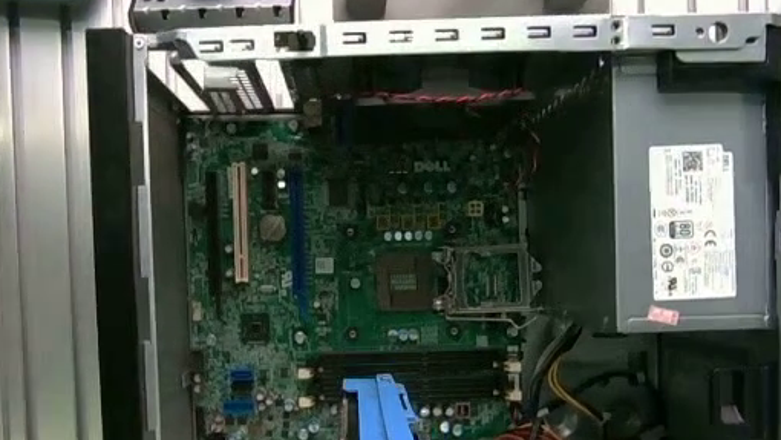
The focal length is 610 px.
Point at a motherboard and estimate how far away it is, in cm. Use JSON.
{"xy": [348, 261], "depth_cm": 44.4}
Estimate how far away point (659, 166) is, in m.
0.303
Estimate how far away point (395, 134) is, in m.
0.401
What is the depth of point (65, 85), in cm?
45.8
